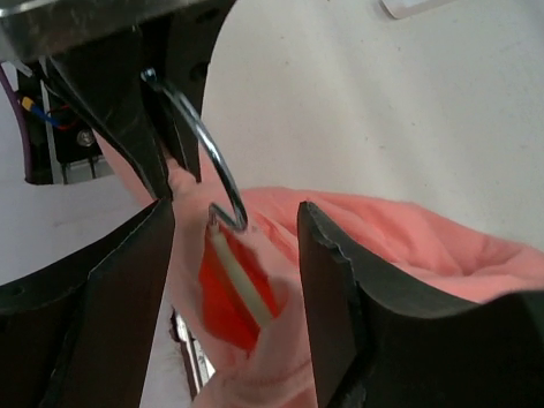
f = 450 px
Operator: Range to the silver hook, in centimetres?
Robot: 17.7 centimetres
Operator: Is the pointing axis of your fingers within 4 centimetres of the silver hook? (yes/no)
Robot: Yes
